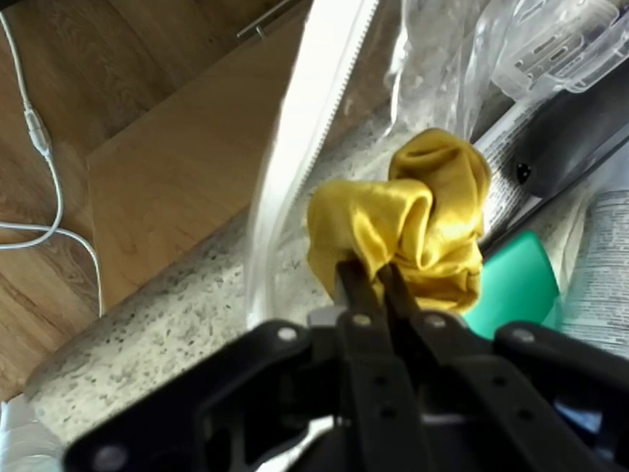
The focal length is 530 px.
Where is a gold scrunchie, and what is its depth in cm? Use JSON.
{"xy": [410, 229], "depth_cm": 14.9}
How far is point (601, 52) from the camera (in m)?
0.250
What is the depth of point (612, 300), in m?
0.260
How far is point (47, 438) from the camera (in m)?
0.974
